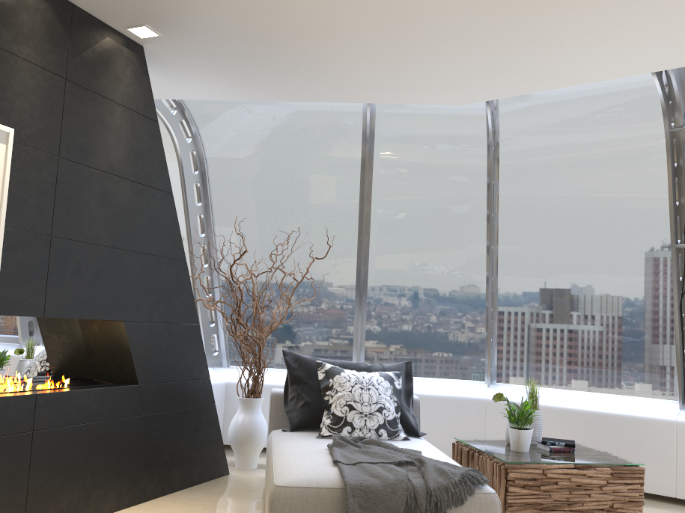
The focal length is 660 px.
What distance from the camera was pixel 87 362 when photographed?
4.28 meters

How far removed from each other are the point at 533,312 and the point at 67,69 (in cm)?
440

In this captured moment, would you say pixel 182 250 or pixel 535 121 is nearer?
pixel 182 250

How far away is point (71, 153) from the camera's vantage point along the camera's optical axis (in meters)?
3.67

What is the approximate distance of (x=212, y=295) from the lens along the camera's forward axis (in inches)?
256

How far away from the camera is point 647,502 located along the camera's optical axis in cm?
504

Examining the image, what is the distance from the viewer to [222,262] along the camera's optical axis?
21.3 ft

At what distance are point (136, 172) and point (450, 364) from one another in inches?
145

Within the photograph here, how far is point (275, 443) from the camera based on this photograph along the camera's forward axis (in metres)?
4.30

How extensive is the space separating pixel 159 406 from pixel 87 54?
7.36 ft

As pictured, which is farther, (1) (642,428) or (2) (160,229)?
(1) (642,428)

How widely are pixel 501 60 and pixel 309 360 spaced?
2.46 metres

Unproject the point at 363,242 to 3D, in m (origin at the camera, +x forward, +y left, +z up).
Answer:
(6.05, -0.19, 0.13)

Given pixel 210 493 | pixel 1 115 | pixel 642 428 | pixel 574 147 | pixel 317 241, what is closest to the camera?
pixel 1 115

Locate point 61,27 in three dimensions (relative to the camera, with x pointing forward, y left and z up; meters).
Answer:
(3.60, 1.52, 1.25)

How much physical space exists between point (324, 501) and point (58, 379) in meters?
1.74

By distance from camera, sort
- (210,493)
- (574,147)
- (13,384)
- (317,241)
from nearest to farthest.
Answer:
(13,384), (210,493), (574,147), (317,241)

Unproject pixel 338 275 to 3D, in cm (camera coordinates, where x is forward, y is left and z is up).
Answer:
(643, 4, -19)

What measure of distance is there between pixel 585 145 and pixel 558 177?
0.35m

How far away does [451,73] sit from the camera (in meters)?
4.41

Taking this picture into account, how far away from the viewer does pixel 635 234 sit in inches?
217

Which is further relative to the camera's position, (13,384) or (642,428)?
(642,428)

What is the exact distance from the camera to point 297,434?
448cm
